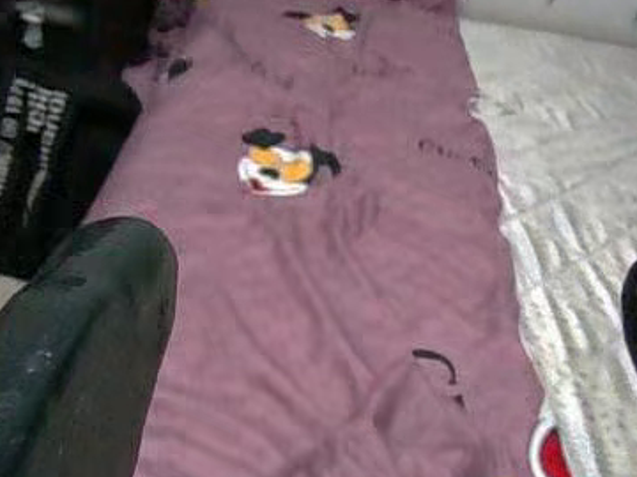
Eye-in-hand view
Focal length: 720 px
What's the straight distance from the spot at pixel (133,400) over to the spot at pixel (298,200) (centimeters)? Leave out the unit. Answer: 67.5
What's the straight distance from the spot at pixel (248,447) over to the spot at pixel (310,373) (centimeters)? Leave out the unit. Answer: 8.1
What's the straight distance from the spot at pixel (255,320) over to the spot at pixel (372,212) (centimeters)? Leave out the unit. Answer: 21.5
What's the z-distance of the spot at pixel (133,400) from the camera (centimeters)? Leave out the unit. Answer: 8.8
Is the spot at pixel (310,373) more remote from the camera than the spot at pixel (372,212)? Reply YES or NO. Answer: NO
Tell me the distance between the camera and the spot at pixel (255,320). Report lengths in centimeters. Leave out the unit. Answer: 59.0
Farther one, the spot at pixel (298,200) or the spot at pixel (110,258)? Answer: spot at pixel (298,200)
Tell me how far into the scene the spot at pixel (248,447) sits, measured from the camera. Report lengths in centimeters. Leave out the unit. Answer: 48.9
